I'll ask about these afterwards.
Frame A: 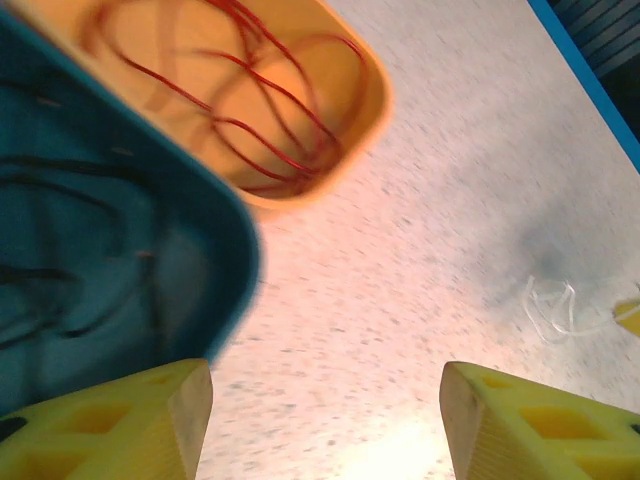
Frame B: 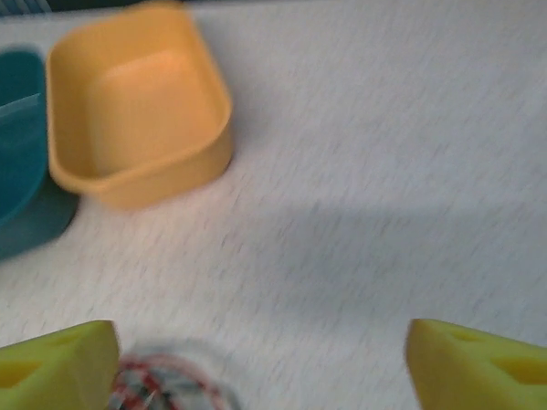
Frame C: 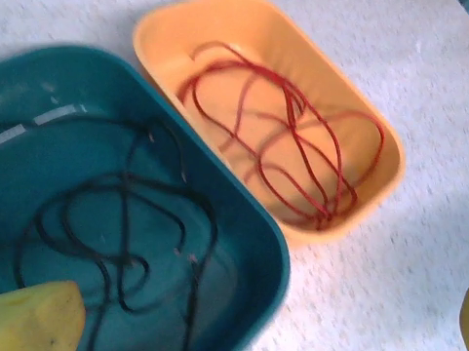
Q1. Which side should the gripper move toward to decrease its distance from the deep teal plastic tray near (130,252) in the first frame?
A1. Left.

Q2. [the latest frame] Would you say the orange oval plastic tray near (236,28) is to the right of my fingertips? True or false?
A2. False.

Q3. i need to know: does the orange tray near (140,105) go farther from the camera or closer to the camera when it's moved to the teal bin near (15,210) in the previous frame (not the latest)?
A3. Closer.

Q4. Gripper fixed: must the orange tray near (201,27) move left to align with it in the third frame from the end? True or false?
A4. False.

